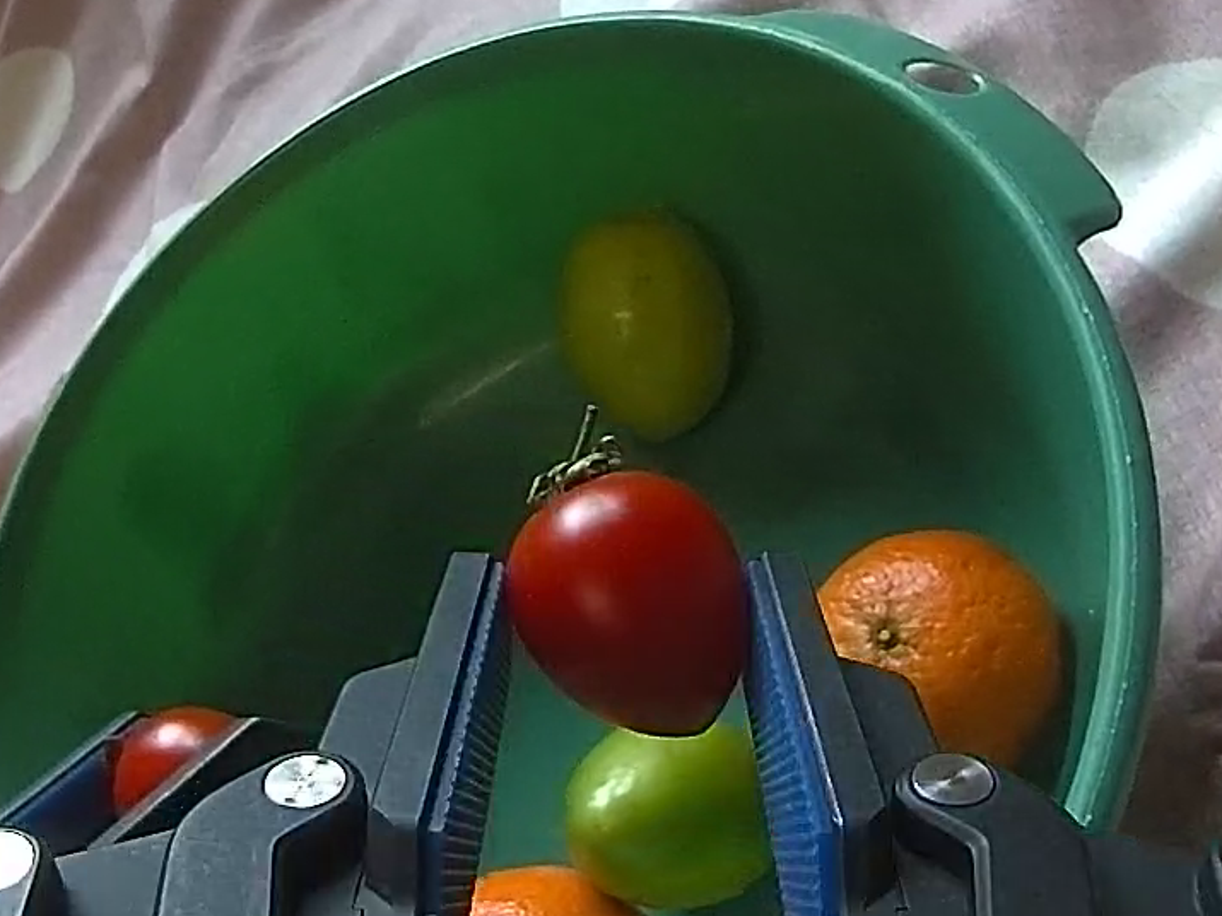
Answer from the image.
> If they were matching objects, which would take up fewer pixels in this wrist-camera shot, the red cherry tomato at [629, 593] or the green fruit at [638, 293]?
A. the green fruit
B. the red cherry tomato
A
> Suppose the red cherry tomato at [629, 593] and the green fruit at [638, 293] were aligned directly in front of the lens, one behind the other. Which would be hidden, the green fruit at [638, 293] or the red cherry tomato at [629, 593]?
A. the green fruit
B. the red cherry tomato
A
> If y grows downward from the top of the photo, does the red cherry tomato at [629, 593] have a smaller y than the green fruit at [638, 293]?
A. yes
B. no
B
